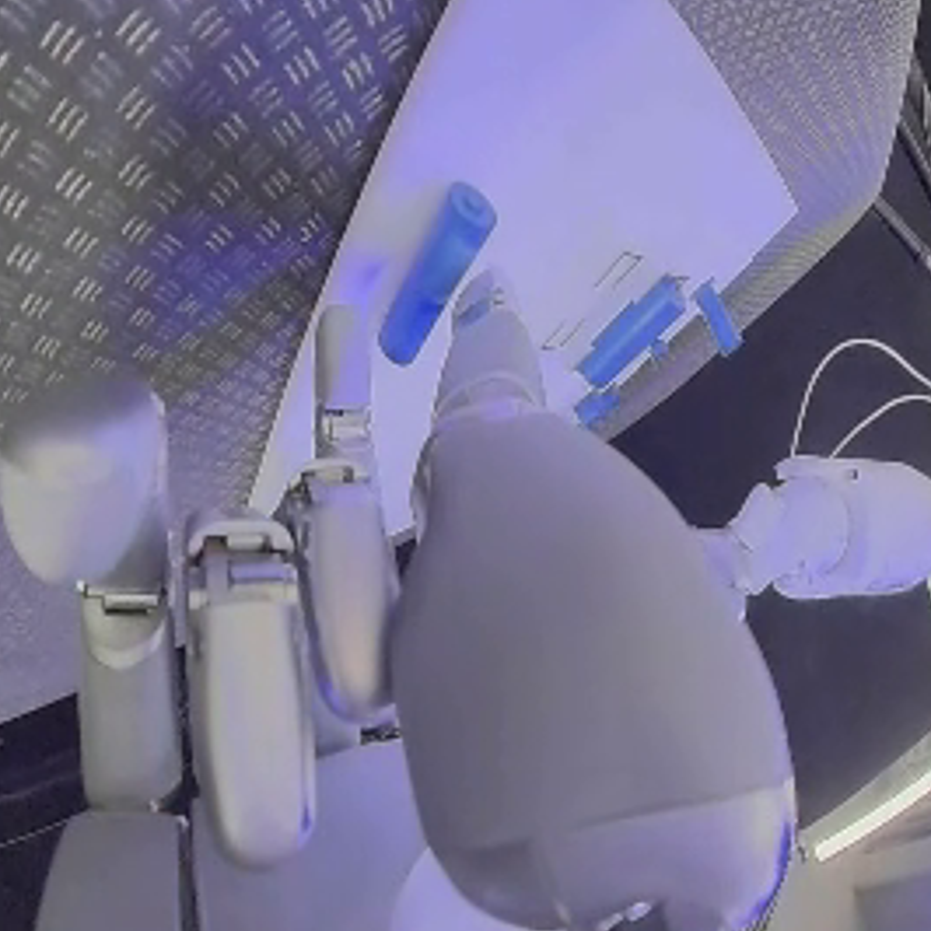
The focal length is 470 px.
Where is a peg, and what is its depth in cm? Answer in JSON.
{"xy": [439, 271], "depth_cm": 12.2}
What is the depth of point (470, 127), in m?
0.106
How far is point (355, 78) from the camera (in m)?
0.086
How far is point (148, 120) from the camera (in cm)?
7.0
